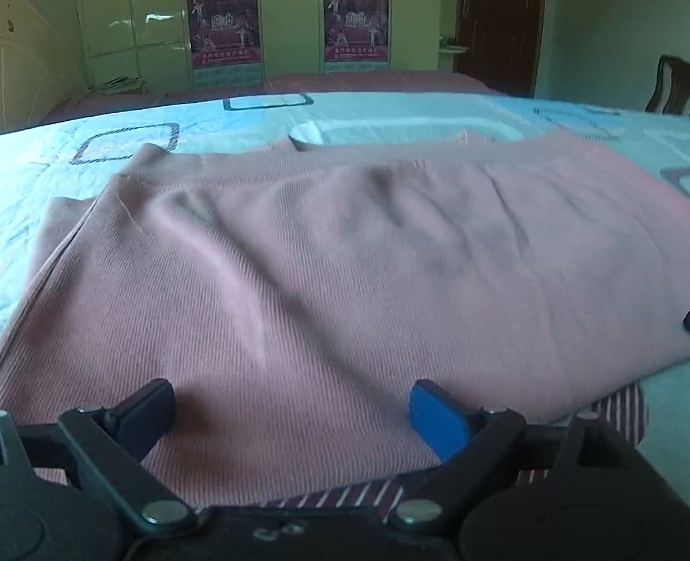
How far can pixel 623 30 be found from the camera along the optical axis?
2.133 m

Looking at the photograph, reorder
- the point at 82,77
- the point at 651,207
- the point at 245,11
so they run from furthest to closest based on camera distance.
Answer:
the point at 245,11, the point at 82,77, the point at 651,207

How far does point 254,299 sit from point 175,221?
0.088 meters

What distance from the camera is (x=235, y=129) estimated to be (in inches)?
16.02

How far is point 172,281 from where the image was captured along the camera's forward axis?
0.195 meters

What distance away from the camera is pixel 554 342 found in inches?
7.03

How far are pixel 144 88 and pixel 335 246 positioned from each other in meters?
2.323

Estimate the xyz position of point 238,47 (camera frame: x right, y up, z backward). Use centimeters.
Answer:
(-55.4, 129.5, -208.3)

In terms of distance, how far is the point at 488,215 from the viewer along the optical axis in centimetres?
25.7

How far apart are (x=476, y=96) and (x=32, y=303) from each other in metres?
0.592

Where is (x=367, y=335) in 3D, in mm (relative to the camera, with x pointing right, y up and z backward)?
(9, -22, -172)

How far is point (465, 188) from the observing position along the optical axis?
284 mm

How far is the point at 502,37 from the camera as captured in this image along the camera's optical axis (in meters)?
2.840

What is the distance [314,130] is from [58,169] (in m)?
0.251

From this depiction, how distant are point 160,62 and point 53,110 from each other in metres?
0.808

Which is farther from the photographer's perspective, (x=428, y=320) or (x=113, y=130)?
(x=113, y=130)

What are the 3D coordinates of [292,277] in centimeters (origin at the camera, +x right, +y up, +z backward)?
(-2.4, 0.1, -19.6)

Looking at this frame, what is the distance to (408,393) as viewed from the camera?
0.503 feet

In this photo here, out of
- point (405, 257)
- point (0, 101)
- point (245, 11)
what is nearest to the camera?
point (405, 257)

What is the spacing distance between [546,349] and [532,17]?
3669 mm

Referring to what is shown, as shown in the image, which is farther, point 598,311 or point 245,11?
point 245,11

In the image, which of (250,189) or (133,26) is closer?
(250,189)

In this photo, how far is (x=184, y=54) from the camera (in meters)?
2.023
